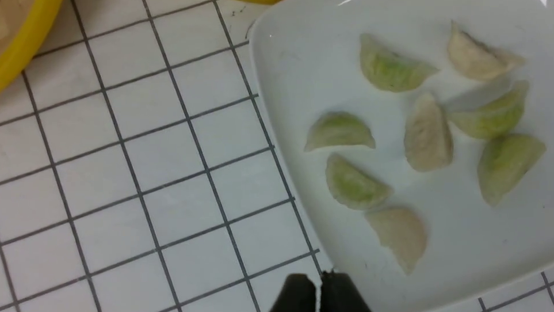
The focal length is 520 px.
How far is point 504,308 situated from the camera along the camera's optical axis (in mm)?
342

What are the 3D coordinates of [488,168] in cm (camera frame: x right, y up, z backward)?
(14.5, -0.8, -34.8)

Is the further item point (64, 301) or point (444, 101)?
point (444, 101)

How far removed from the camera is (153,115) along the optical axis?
37.1 cm

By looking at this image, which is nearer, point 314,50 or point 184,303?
point 184,303

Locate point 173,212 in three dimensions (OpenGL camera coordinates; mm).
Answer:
(-70, -39, -355)

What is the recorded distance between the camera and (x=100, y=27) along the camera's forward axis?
385 mm

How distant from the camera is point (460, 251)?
345 mm

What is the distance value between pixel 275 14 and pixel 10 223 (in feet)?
0.735

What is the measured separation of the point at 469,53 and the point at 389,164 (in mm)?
101

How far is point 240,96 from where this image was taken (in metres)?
0.374

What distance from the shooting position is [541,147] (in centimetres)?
35.3

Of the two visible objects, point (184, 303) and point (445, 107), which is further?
point (445, 107)

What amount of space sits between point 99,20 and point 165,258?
0.177 meters

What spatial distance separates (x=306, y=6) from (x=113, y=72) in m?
0.143

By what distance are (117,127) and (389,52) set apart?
19.7 centimetres

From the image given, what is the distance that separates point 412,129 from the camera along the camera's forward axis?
356 mm

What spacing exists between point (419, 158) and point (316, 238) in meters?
0.088

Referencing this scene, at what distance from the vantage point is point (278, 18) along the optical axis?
363 millimetres

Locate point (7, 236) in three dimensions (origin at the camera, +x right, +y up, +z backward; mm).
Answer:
(-176, -53, -351)

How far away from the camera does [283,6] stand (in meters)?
0.362
